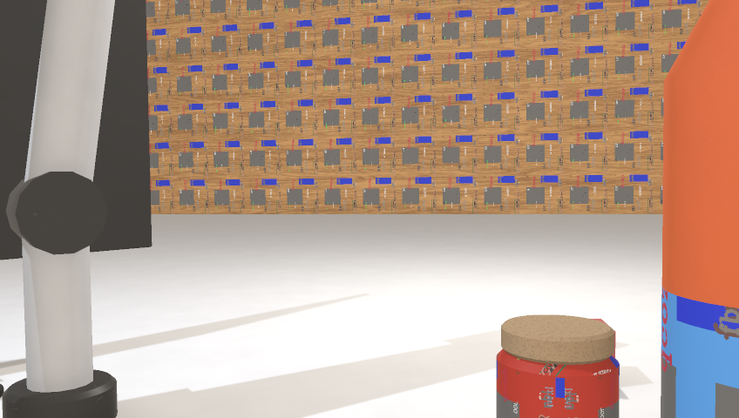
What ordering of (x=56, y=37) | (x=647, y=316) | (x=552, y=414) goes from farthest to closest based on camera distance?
1. (x=647, y=316)
2. (x=56, y=37)
3. (x=552, y=414)

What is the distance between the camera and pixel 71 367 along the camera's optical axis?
1.690 feet

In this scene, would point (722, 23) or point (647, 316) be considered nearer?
point (722, 23)

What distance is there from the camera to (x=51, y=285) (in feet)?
1.661

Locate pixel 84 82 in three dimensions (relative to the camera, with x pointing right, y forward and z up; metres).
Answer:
(-0.224, 0.514, 0.099)

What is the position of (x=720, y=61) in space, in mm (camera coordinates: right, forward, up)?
(112, 209, 47)

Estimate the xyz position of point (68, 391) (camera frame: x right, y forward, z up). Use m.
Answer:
(-0.234, 0.511, -0.142)

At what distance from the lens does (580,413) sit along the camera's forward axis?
0.349m

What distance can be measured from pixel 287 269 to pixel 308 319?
540 mm

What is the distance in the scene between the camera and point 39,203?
48.9 centimetres

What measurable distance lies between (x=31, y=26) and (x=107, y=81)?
9.3cm

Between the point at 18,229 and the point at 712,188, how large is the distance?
0.462m

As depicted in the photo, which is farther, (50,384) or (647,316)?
(647,316)

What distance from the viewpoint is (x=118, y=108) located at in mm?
751

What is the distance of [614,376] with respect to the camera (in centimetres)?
36.0

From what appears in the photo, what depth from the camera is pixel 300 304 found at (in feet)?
3.442

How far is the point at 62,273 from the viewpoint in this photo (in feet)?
1.671

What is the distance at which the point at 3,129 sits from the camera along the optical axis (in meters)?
0.664

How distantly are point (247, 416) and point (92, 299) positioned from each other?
677 millimetres

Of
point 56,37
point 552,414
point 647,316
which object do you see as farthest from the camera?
point 647,316

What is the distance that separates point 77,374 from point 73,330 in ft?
0.118

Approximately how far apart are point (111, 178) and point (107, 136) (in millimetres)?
47

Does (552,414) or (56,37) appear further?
(56,37)
